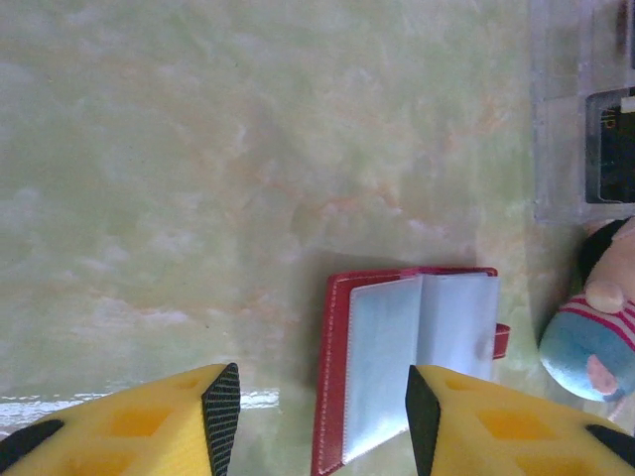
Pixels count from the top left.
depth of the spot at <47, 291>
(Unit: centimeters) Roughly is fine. Somewhere near 13 centimeters.
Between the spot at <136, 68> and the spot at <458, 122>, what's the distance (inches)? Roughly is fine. Close to 8 inches.
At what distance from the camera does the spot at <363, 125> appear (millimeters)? The camera is 207 millimeters from the spot at <363, 125>.
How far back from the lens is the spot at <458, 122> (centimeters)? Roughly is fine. Depth: 25 centimeters.
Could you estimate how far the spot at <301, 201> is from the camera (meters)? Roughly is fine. Around 0.19 meters.
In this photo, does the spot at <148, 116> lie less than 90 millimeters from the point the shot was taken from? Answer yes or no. no
